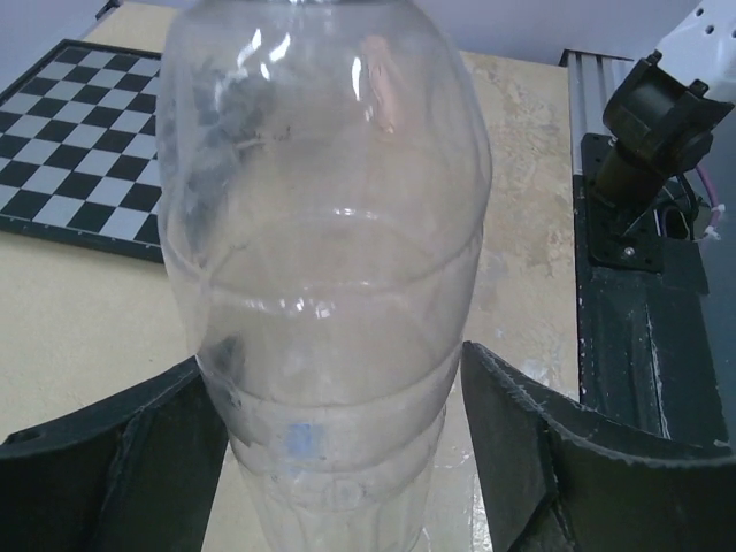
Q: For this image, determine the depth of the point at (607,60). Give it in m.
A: It's about 0.652 metres away.
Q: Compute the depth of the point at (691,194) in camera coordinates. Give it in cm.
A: Roughly 49.3 centimetres from the viewpoint.
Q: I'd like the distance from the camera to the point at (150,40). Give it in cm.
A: The point at (150,40) sits about 65.1 centimetres away.
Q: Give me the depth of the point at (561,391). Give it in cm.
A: Its depth is about 37.5 centimetres.
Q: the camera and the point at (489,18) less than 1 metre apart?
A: Yes.
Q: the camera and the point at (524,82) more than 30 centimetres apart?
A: Yes.
